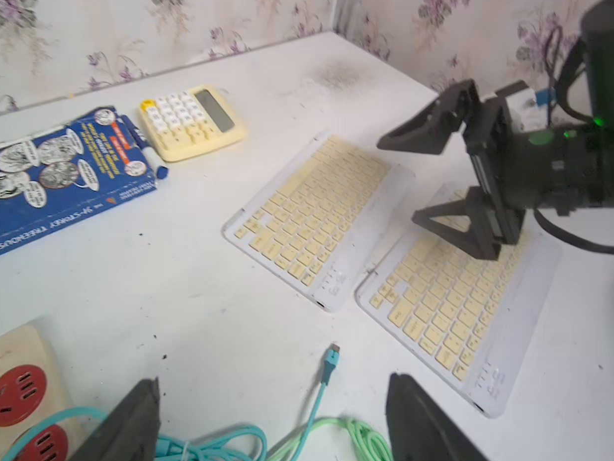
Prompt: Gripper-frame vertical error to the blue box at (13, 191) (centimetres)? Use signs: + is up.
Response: -5.6

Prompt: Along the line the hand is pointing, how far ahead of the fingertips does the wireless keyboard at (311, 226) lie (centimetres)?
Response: 27.1

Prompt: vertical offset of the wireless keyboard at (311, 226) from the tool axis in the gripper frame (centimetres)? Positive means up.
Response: -10.7

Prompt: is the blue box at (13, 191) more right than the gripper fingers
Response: no

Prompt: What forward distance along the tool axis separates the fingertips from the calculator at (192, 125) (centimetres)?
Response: 38.7

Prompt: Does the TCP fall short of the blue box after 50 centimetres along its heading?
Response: no

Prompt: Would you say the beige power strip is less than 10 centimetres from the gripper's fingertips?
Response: no

